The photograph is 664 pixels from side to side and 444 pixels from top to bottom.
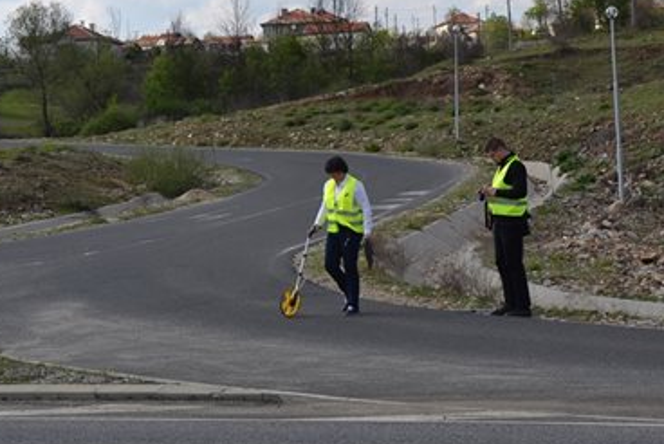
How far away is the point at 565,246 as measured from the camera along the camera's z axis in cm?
2369

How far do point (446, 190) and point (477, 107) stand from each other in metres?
34.0

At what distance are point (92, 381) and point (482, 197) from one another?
18.8 ft

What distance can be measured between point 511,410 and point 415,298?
801 centimetres

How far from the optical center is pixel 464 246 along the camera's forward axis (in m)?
28.1

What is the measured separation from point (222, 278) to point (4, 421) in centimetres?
1150

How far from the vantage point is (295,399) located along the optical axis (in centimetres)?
1159

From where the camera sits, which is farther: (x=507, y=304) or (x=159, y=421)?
(x=507, y=304)

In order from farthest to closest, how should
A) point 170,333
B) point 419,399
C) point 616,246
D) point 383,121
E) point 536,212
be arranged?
point 383,121
point 536,212
point 616,246
point 170,333
point 419,399

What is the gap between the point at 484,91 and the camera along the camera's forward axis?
263 ft

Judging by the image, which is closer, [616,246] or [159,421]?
[159,421]

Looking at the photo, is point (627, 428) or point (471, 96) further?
point (471, 96)

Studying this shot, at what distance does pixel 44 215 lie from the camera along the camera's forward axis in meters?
39.5

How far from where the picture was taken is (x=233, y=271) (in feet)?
76.4

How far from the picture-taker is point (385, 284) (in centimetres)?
2051

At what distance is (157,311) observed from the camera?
1831 centimetres

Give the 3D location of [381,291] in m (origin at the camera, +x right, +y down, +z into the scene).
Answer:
(0.65, 0.91, 19.78)

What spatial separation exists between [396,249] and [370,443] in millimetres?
15869

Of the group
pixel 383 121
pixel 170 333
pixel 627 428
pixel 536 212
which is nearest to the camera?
pixel 627 428

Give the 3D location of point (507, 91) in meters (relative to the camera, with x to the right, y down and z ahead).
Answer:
(9.21, -6.86, 79.01)

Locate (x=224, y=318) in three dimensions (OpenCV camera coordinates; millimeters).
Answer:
(-1246, 1121, 17386)

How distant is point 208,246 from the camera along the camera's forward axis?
2801cm

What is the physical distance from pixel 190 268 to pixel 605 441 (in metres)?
15.2
